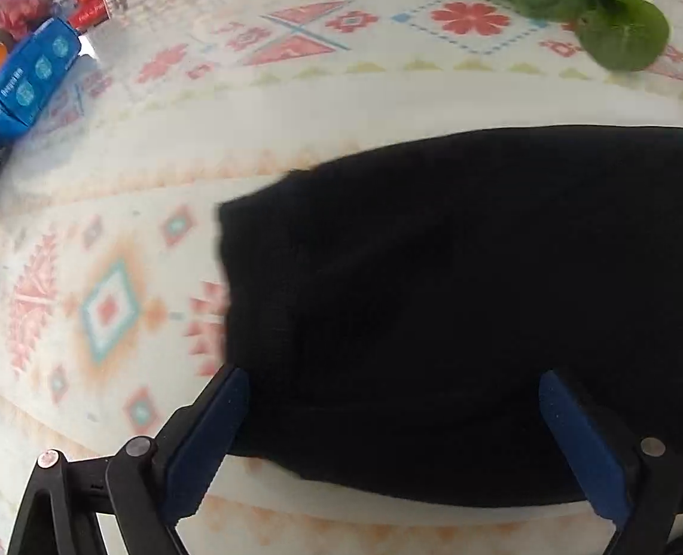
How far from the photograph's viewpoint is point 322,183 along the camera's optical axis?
0.466ft

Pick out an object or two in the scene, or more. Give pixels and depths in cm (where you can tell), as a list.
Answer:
- blue box (25,82)
- tabletop (335,100): 17.4 cm

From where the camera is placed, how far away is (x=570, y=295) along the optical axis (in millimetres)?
107

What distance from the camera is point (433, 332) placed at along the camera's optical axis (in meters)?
0.115

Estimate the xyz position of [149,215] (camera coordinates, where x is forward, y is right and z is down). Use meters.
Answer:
(0.172, -0.102, -0.031)

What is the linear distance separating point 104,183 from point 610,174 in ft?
0.894

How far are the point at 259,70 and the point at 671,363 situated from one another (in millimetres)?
260

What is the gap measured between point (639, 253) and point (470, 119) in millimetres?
97

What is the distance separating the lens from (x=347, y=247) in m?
0.132

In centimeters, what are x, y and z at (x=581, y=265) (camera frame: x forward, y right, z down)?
(10.9, 8.3, -0.4)

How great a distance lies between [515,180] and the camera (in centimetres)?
12.3

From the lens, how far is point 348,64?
7.27 inches

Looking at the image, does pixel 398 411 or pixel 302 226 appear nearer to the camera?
pixel 398 411

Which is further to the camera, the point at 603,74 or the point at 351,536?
the point at 603,74

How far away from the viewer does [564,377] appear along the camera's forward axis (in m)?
0.092

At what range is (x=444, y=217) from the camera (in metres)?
0.125

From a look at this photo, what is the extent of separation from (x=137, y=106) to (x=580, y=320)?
29.6 centimetres

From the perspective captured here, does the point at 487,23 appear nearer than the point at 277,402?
No
